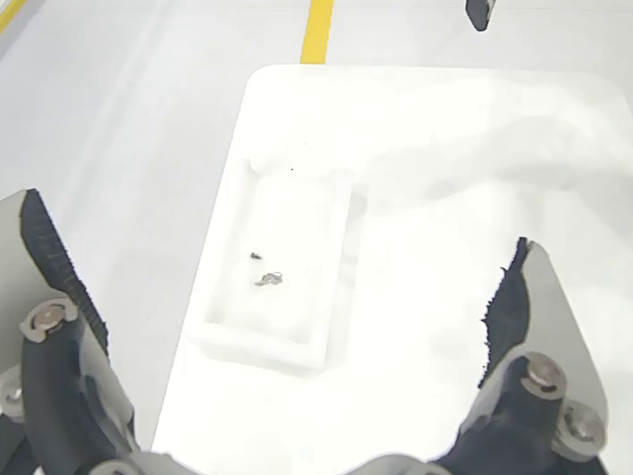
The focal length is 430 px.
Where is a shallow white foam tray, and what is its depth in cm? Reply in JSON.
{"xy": [286, 221], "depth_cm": 57.4}
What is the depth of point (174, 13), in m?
1.99
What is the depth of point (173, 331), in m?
1.18
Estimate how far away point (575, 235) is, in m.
0.53
